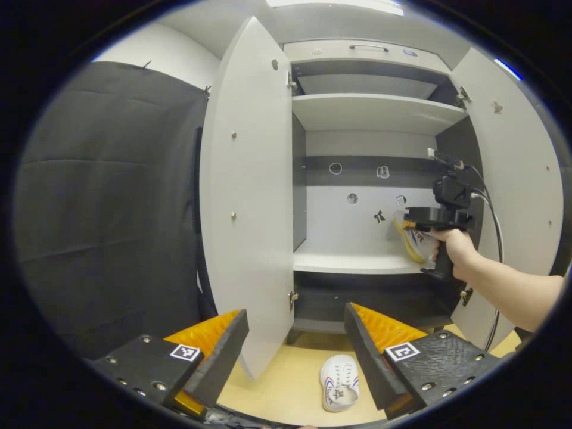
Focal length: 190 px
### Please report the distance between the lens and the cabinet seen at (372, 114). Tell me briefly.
Depth: 34.9 cm.

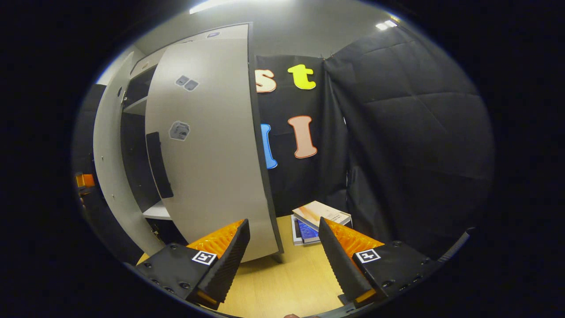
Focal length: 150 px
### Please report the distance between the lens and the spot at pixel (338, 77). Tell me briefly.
Depth: 76.4 cm.

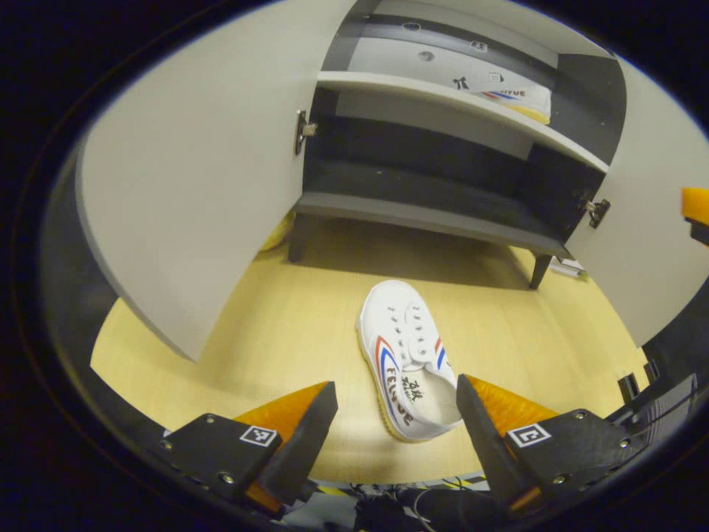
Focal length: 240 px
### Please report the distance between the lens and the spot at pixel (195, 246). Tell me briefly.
Depth: 11.7 cm.

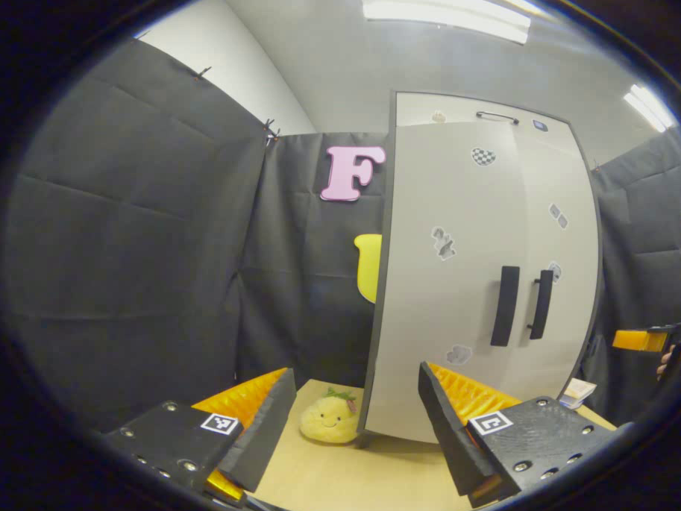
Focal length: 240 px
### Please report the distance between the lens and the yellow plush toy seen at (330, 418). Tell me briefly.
Depth: 52.1 cm.

